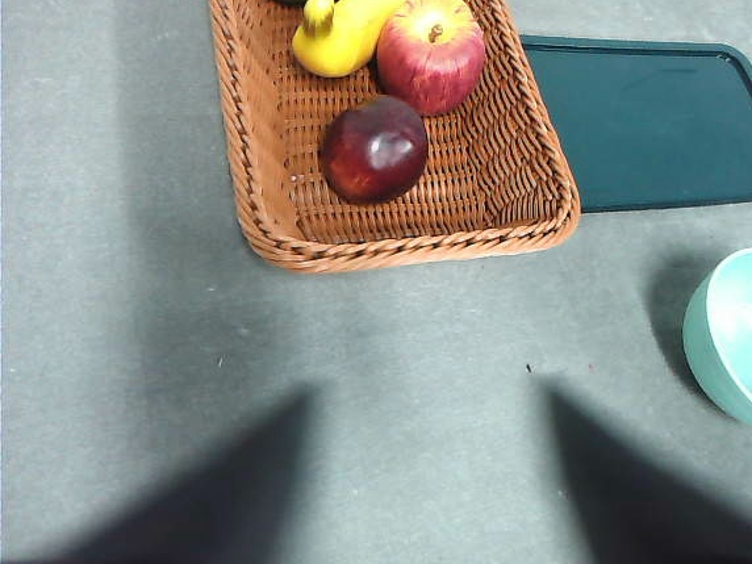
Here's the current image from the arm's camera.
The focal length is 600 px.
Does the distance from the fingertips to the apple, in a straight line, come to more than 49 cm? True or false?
false
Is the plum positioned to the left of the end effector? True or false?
true
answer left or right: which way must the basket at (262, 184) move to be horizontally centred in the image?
right
